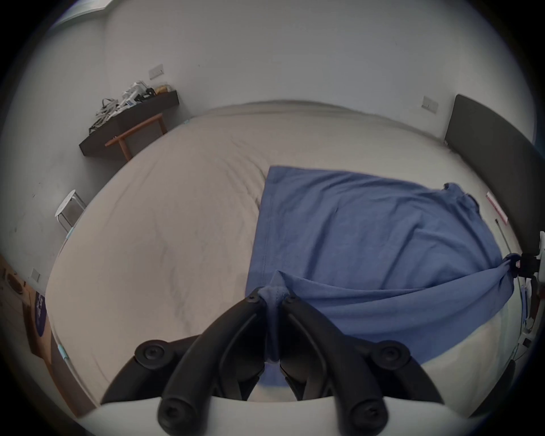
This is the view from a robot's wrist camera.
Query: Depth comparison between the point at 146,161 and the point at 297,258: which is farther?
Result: the point at 146,161
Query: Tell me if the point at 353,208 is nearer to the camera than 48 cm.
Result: yes
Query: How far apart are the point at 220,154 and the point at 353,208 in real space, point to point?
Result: 36.0 cm
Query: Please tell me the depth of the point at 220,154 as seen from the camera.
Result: 41.0 cm
